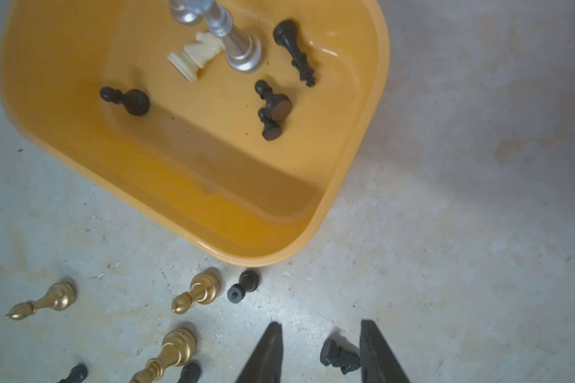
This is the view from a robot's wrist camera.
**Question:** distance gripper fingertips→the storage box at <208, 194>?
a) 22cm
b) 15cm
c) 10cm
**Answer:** b

